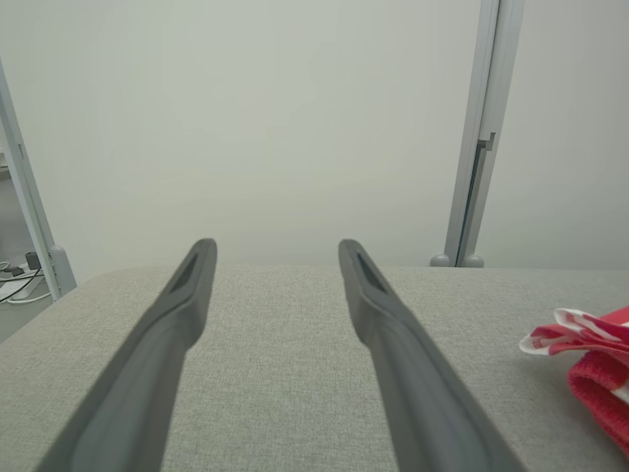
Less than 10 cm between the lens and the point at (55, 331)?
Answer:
no
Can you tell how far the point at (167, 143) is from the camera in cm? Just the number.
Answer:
67
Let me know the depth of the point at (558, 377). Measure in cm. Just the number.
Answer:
26
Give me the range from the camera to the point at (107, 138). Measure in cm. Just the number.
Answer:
67
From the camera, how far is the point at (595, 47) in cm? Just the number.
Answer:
58
